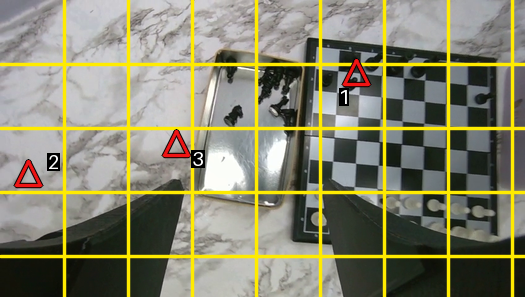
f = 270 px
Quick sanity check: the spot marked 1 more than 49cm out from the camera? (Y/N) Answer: N
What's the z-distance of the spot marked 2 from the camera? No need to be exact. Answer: about 36cm
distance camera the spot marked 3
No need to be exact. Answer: about 37cm
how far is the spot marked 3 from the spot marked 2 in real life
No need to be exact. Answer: about 20cm
